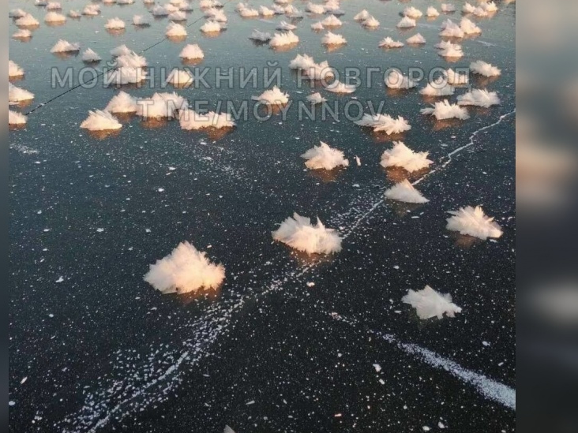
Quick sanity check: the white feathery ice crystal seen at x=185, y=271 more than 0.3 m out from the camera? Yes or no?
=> Yes
